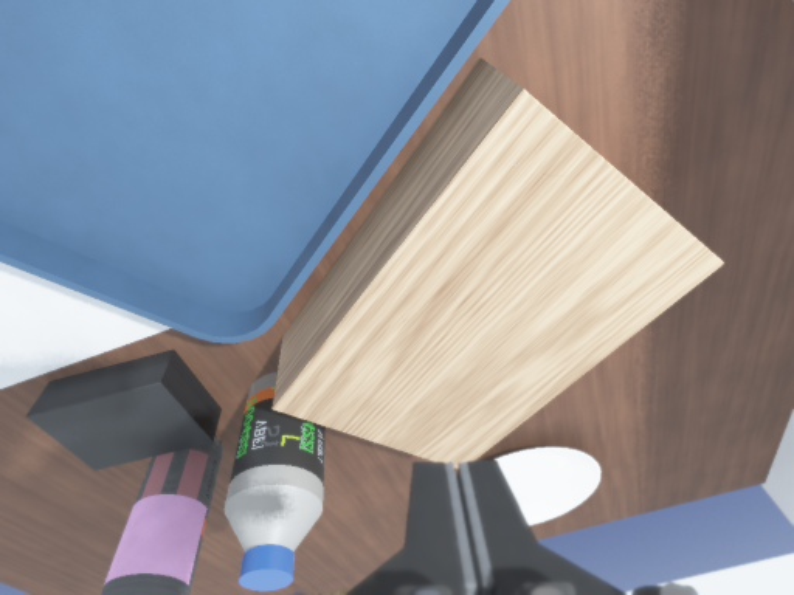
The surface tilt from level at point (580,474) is 23 degrees.
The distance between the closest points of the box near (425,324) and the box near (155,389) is 7.7 centimeters.
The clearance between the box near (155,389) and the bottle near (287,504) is 2.3 centimeters.
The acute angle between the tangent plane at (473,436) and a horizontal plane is 0 degrees.
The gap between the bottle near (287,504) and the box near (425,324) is 2.9 centimeters.
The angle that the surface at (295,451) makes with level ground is 90 degrees.
